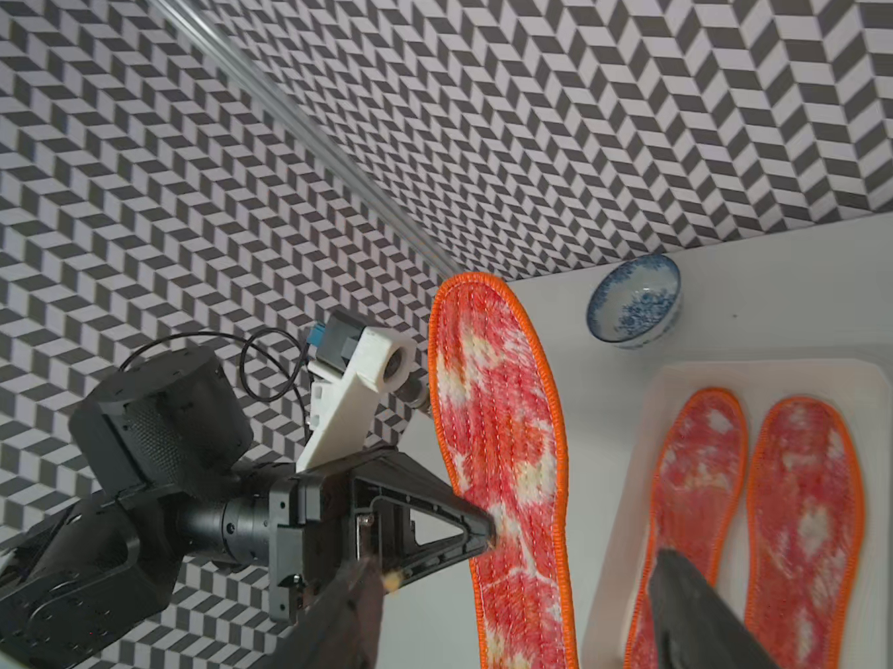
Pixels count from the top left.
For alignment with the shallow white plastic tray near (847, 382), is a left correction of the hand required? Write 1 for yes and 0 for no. 0
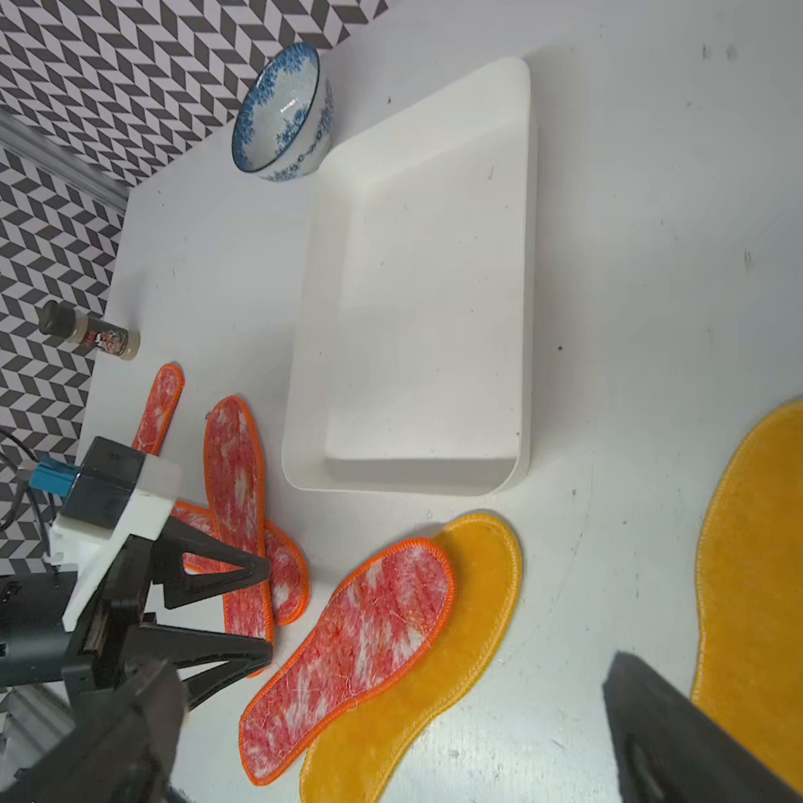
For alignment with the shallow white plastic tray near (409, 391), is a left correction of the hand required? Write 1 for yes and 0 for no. 0
